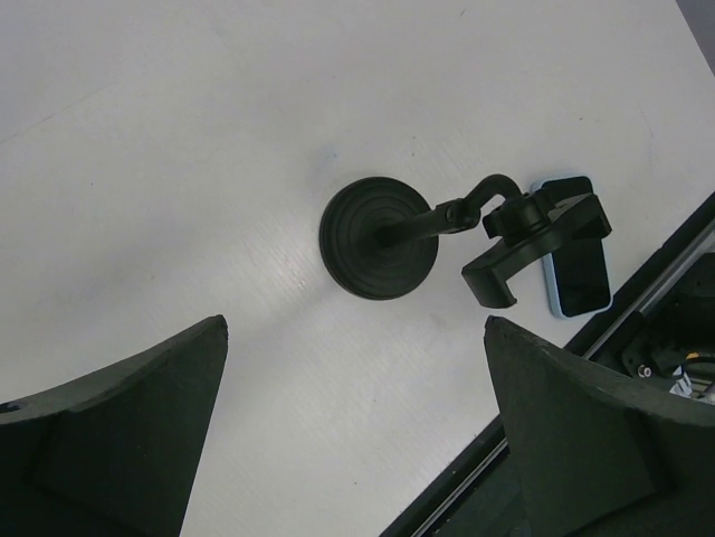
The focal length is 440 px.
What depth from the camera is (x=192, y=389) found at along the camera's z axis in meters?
0.12

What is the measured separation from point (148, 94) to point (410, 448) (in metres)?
0.38

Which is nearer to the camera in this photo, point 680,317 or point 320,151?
point 320,151

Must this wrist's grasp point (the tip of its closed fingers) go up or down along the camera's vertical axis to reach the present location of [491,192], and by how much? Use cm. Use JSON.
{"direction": "up", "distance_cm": 6.2}

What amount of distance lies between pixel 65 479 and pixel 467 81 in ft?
1.52

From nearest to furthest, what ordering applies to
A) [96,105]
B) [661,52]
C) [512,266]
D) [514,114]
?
[512,266], [96,105], [514,114], [661,52]

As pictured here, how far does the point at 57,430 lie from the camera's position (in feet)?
0.22

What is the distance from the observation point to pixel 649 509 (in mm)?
67

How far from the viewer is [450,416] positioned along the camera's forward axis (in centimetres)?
42.5

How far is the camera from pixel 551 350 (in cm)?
11.0

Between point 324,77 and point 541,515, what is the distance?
382 millimetres

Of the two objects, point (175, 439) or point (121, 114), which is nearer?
point (175, 439)

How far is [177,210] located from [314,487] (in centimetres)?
26.2

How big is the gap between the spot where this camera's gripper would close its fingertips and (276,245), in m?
0.24

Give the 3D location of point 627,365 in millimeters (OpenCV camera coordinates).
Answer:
(297, 100, 483)

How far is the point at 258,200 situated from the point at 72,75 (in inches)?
6.56

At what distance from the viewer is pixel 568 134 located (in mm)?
478

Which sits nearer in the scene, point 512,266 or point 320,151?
point 512,266

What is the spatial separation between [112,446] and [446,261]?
37.2 centimetres

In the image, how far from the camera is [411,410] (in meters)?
0.41

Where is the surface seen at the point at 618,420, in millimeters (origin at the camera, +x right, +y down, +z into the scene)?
(43, 24, 73)

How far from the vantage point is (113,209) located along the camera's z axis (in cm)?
33.9

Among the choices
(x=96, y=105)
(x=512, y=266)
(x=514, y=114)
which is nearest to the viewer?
(x=512, y=266)

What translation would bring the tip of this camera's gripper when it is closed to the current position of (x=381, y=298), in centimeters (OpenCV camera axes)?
(2.1, 0.3, 25.0)

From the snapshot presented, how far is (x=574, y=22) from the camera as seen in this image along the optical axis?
1.592 feet

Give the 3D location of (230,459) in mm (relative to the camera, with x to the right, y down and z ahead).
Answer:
(-107, 152, 361)

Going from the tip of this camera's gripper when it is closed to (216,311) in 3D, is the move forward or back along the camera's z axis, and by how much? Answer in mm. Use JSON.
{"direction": "forward", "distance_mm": 211}
